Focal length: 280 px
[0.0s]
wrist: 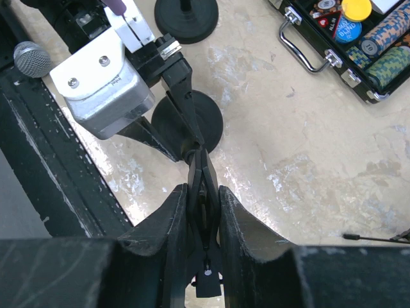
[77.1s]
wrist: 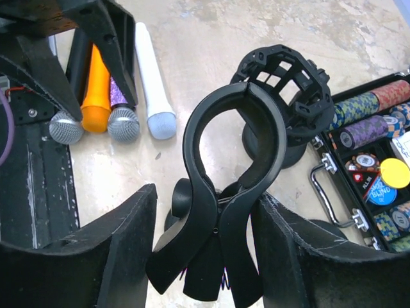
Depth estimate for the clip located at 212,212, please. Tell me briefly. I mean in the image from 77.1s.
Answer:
Estimated at 114mm.
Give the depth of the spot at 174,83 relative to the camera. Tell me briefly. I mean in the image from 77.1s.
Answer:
Estimated at 511mm.
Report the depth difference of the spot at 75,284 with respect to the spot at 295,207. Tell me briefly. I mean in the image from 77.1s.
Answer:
Estimated -388mm.
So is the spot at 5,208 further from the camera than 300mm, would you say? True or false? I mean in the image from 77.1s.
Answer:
true
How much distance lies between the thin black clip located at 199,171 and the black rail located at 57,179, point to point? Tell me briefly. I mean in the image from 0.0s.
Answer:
Straight line: 388mm.
